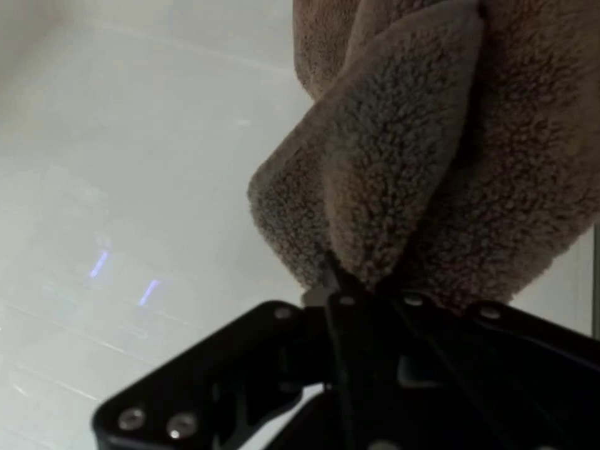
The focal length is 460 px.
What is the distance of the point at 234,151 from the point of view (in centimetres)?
134.9

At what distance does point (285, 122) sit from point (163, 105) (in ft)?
1.30

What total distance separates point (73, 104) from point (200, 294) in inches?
30.87

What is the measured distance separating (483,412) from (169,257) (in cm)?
115.9

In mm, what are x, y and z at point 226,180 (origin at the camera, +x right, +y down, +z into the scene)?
(-210, -126, 1297)

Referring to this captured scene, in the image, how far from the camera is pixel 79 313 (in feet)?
3.61

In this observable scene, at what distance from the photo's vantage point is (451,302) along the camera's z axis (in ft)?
0.50

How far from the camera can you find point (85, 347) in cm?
105.9

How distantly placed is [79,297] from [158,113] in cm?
61.6

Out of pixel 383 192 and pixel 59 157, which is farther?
pixel 59 157

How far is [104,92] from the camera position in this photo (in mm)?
1450

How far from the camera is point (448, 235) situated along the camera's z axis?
0.15 meters

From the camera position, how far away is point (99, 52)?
153.1 centimetres

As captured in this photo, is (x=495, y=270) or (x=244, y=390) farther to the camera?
(x=495, y=270)

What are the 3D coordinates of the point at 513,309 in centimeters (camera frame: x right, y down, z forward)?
(5.6, 2.2, 12.5)

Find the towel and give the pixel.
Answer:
[411,144]

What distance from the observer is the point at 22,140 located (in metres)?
1.35

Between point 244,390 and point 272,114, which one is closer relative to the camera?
point 244,390
